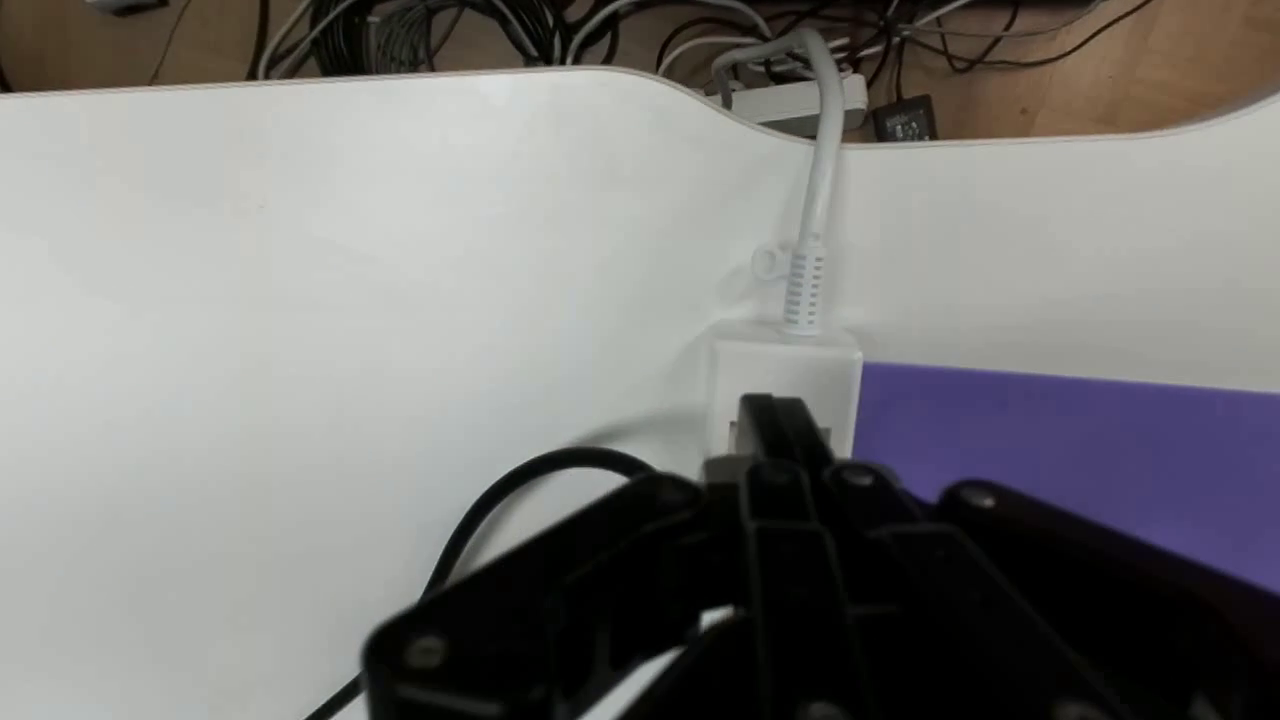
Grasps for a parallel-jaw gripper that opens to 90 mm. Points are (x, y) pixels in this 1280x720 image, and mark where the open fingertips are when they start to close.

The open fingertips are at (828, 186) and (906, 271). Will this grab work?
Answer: No

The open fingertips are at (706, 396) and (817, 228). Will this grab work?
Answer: No

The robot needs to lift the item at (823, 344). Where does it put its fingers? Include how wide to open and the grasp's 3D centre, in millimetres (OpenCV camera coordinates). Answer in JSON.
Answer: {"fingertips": [[691, 326], [869, 345]], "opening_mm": 63, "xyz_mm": [48, -10, 259]}

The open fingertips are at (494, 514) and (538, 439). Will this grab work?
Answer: No

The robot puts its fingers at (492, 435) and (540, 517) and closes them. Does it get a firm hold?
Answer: Yes

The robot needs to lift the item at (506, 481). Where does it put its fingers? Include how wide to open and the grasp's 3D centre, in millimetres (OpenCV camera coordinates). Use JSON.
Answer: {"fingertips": [[490, 448], [534, 512]], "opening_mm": 31, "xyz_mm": [-52, 46, 289]}

